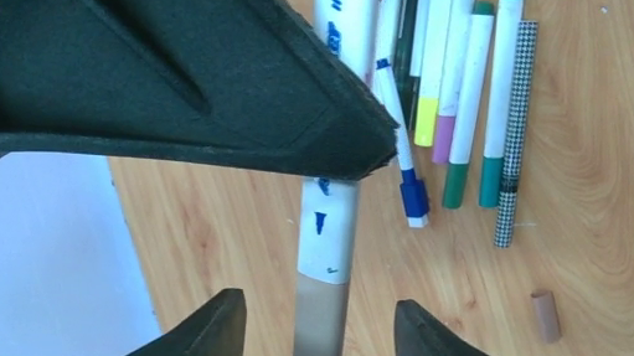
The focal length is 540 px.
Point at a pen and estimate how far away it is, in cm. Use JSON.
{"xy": [315, 339], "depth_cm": 12.2}
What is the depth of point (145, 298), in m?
0.700
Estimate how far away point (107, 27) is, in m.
0.098
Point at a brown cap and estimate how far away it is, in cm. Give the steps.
Location: (545, 309)
Edges: (540, 289), (553, 341)
Size in the image = √((553 − 540)² + (341 − 289)²) = 54 px
Real size ≈ 3.3 cm
Depth = focal length × real size ÷ size in the image = 540 × 3.3 ÷ 54 = 33.0 cm
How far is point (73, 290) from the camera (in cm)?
64.9
